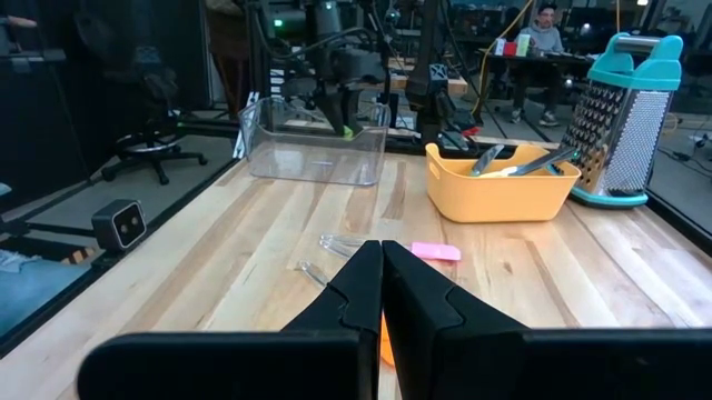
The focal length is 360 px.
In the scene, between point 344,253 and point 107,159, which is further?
point 107,159

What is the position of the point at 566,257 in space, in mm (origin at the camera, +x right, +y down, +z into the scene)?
(266, 70, 451)

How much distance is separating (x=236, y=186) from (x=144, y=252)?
0.196 meters

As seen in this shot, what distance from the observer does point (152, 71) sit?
2576 mm

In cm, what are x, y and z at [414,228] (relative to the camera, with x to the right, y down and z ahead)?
(8.2, 3.7, 50.1)

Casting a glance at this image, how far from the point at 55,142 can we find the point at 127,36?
0.973m

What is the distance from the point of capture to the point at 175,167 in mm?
2905

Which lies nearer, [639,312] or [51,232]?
[639,312]

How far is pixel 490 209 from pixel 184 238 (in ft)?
1.327

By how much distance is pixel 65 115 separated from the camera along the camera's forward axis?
2384mm

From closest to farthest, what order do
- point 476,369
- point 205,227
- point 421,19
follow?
point 476,369 < point 205,227 < point 421,19

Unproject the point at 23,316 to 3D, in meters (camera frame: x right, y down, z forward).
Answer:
(-0.298, 0.103, 0.323)

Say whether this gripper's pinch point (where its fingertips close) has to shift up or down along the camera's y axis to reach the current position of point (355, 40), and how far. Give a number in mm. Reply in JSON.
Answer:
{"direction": "up", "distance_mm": 256}

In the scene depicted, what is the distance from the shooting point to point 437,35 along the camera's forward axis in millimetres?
661

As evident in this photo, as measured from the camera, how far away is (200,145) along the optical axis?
127.72 inches

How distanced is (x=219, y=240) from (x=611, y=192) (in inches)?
23.13

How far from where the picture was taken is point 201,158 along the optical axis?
301.6 centimetres

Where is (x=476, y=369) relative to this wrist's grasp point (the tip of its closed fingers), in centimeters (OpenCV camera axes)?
(0.6, 0.4, -6.1)

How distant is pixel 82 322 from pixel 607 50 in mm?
785

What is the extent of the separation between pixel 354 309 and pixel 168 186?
2.866 metres

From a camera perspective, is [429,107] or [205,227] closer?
[205,227]

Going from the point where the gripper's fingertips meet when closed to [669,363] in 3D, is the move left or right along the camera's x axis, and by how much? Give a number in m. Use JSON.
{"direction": "right", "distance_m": 0.021}

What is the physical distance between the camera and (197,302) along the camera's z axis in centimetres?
35.3

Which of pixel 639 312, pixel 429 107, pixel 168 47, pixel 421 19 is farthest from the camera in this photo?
pixel 168 47

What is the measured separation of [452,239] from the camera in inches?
18.85

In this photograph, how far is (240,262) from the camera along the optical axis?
0.414 meters

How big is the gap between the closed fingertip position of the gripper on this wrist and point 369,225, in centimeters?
39.3
